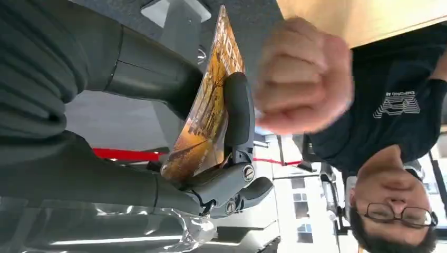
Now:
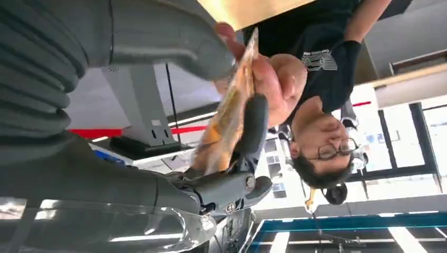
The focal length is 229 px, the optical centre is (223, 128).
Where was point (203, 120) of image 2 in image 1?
hidden
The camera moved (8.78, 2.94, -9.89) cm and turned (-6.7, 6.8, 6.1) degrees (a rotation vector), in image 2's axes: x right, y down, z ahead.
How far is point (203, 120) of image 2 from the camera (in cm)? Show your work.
In image 1: hidden, so can't triangulate
Estimated depth ≈ 550.2 cm
